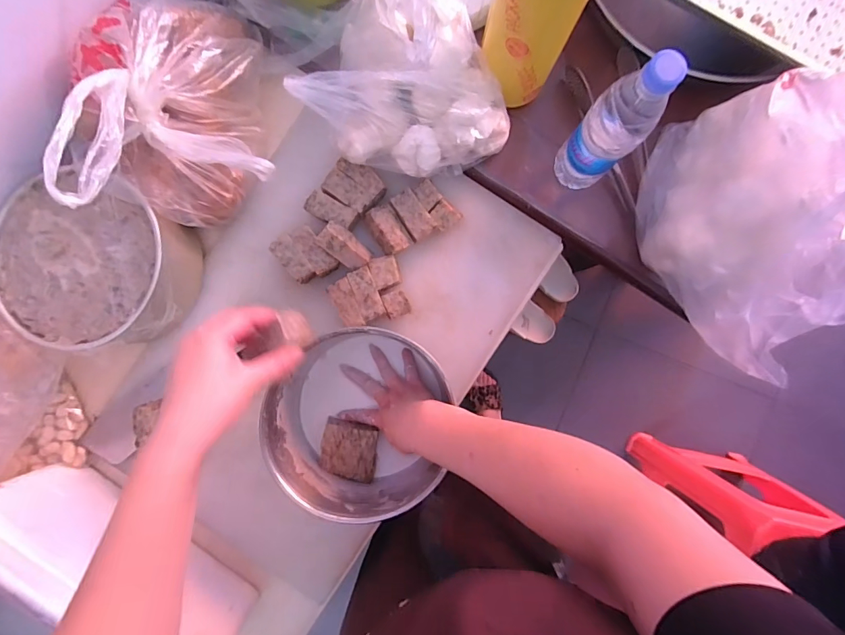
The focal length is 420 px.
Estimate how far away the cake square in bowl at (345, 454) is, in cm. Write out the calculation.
Edges: (320, 443), (377, 456)
Physical size ≈ 7.6 cm
Size in pixels = sqrt((377 - 320)^2 + (456 - 443)^2) = 58 px
Depth = focal length * physical size / size in pixels = 420 * 7.6 / 58 = 55.0 cm
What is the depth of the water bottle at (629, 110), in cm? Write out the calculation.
Edges: (558, 181), (683, 56)
Physical size ≈ 19.8 cm
Size in pixels = sqrt((683 - 558)^2 + (181 - 56)^2) = 177 px
Depth = focal length * physical size / size in pixels = 420 * 19.8 / 177 = 47.0 cm
